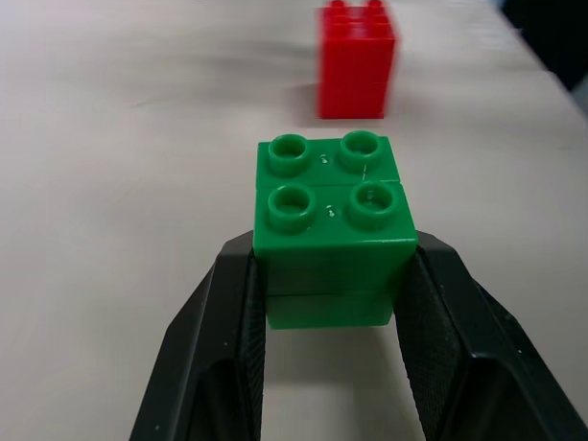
The depth of point [217, 313] is 2.5 inches.
Looking through the camera, point [304, 145] is about 3.5 inches away.
The segment joining point [343, 101] and point [304, 145] has a length of 3.4 inches.
Seen from the camera, of point [338, 81] and point [294, 254] the further one is point [338, 81].
Point [343, 101] sits 6.5 inches from the camera.
The scene depth at point [581, 120] is 6.6 inches.
Point [403, 117] has a depth from the camera of 6.7 inches.
